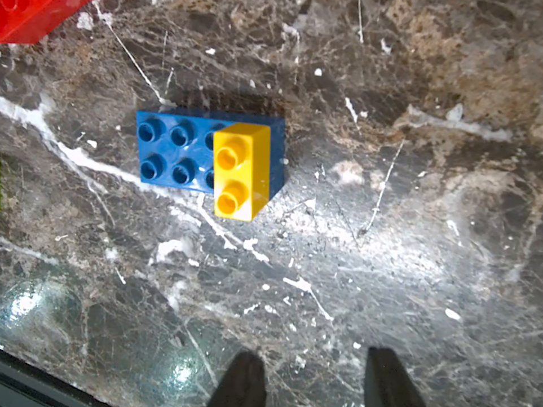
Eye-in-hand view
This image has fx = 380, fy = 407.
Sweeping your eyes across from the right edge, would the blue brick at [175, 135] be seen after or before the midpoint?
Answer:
After.
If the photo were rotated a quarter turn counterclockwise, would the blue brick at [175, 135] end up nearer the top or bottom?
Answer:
Bottom.
